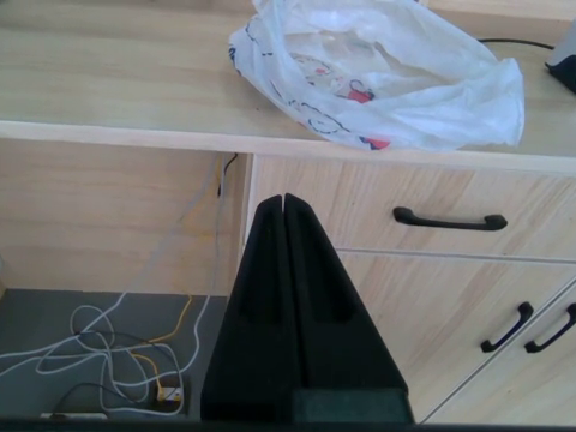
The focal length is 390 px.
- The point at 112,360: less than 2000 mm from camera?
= yes
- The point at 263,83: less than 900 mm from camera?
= yes
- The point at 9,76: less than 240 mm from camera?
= no
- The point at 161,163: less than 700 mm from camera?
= no
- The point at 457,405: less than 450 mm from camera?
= no
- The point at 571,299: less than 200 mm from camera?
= no
